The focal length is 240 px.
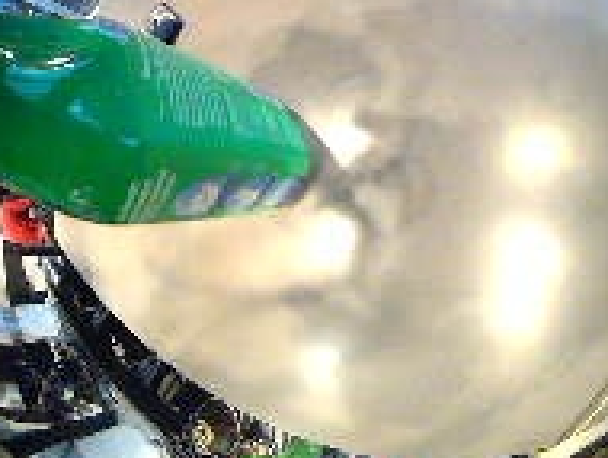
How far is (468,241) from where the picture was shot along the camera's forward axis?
138 millimetres

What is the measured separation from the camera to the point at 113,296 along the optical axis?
13.44 inches

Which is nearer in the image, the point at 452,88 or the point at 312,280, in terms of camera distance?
the point at 452,88

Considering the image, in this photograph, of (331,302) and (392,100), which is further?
(331,302)

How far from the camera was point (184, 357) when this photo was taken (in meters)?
0.269

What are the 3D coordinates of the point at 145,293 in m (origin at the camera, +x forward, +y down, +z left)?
(0.289, 0.095, 0.205)

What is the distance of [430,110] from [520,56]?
8.6 cm

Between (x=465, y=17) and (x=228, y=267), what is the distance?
287mm

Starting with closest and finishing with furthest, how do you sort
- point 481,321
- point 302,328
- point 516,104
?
point 516,104
point 481,321
point 302,328

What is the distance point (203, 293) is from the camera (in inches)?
9.33

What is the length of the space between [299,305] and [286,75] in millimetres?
189

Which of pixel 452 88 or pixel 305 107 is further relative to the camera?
pixel 305 107

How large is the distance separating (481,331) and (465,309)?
0.023 metres

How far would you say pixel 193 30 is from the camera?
0.217 meters

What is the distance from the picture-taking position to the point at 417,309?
0.513ft

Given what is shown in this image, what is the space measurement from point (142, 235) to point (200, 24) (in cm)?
27.8

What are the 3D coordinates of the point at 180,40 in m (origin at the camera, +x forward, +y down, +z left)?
(0.227, -0.232, 0.168)

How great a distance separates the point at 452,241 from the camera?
0.467ft

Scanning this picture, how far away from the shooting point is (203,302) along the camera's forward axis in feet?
0.784

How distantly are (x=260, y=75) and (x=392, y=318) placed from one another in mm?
224

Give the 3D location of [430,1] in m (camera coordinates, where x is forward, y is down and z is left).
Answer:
(0.116, -0.169, -0.101)

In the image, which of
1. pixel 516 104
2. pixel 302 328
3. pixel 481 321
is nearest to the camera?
pixel 516 104

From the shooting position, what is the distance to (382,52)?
0.140 metres
